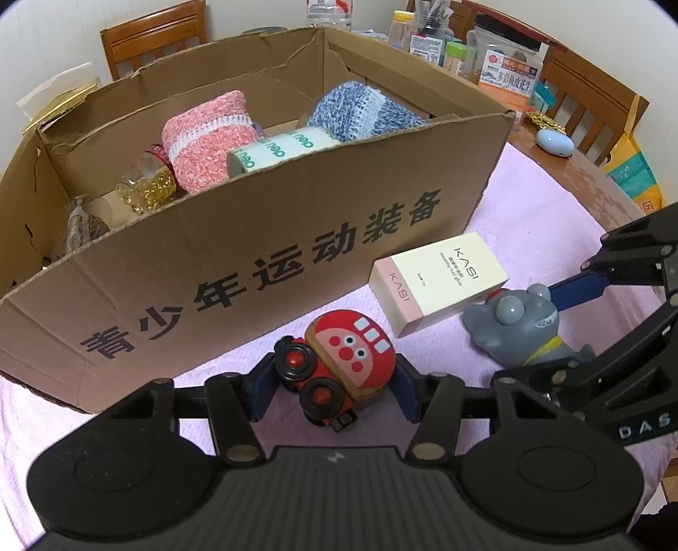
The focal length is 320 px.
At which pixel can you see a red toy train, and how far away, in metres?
(343, 360), 0.139 metres

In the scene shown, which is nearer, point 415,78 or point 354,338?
point 354,338

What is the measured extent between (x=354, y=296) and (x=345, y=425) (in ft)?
0.257

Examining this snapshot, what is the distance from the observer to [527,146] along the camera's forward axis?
0.322 metres

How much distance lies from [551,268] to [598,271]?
0.079 metres

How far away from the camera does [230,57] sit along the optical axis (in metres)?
0.217

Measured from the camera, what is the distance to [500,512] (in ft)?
0.123

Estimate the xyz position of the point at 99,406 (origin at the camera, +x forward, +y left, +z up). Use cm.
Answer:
(13.4, 13.6, -7.0)

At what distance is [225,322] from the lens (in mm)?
143

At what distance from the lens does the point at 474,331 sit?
0.162 meters

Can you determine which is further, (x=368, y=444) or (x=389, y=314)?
(x=389, y=314)

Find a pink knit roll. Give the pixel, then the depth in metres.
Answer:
[208,140], 0.183 metres

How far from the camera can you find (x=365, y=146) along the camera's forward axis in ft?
0.340

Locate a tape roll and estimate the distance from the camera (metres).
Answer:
(276, 153), 0.134 metres

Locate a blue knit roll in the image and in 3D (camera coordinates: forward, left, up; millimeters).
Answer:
(360, 110), at (157, -14, 97)

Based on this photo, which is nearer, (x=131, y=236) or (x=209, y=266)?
(x=131, y=236)

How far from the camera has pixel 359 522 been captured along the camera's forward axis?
39 millimetres

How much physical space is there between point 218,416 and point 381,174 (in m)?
0.104

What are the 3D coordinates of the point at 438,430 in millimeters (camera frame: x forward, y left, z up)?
(69, -25, -36)

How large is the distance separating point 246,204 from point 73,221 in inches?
6.74

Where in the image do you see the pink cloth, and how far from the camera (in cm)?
(530, 204), 25.0 cm

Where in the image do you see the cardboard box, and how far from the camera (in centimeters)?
(237,237), 10.7 centimeters

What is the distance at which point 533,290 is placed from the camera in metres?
0.156
